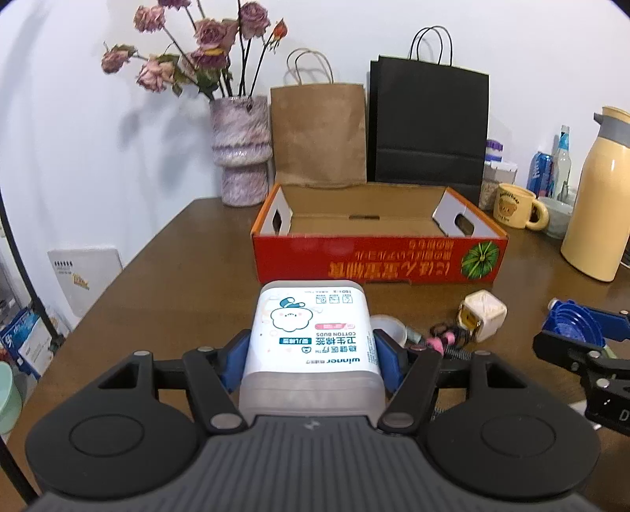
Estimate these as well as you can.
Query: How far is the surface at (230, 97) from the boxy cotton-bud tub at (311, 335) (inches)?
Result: 21.6
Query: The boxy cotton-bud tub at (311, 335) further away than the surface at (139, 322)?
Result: no
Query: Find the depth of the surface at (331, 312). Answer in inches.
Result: 5.7
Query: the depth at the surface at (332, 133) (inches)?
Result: 23.2
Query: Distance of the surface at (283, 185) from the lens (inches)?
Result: 20.8
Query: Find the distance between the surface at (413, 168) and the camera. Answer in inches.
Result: 22.7
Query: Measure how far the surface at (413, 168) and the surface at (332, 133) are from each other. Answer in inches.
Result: 7.4
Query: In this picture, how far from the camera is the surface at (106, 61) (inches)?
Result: 15.1
